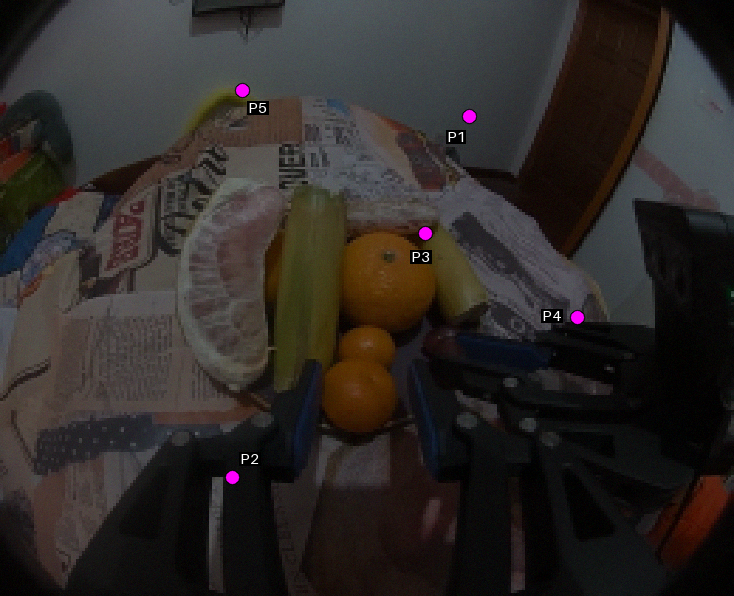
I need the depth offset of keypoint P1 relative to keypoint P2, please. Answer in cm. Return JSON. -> {"answer_cm": 143.7}
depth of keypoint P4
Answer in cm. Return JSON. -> {"answer_cm": 25.8}
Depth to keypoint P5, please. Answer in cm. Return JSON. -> {"answer_cm": 94.3}
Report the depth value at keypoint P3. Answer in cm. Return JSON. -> {"answer_cm": 19.9}
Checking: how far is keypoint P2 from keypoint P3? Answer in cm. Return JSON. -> {"answer_cm": 18.7}
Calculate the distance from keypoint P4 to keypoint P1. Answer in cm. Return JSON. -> {"answer_cm": 177.2}
